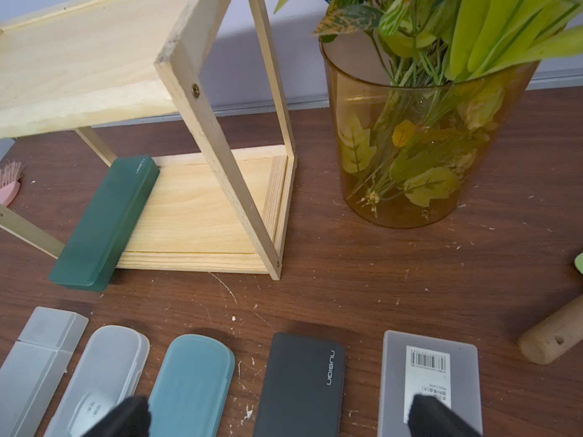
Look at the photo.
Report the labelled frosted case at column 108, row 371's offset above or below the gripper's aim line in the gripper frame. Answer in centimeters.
It's 16.7 centimeters down.
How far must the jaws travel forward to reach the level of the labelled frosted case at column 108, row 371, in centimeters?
16.5 centimeters more.
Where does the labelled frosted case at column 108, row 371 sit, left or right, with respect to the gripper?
Easy: left.
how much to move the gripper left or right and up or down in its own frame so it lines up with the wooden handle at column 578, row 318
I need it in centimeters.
Shift 24.3 centimeters to the right and 5.4 centimeters down.
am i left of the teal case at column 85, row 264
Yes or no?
no
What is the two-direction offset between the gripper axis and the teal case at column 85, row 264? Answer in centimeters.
The alignment correction needed for the teal case at column 85, row 264 in the end effector's frame is 23.8 centimeters to the left and 9.1 centimeters down.
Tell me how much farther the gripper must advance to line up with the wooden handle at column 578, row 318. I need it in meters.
It's 0.114 meters.
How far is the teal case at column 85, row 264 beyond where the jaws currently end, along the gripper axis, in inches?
The teal case at column 85, row 264: 10.2 inches.
